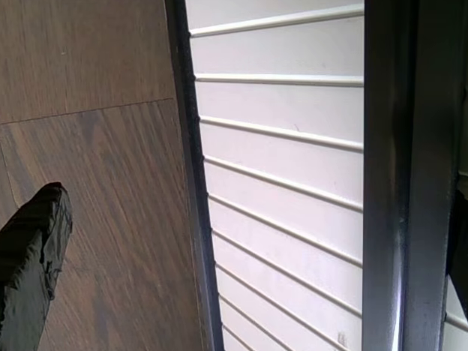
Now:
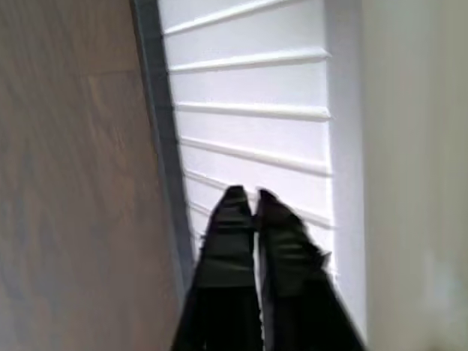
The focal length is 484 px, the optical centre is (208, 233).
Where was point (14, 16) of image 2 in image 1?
out of view
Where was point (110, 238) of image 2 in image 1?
out of view
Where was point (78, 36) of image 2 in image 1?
out of view
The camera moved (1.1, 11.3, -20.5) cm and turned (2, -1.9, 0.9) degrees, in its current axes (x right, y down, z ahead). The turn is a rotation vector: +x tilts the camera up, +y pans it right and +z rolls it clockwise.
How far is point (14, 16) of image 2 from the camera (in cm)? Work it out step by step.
Same point in image 1: out of view, so can't triangulate
Depth by eye ≈ 48.6 cm
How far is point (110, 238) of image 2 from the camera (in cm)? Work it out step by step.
Same point in image 1: out of view, so can't triangulate
Depth by eye ≈ 59.1 cm
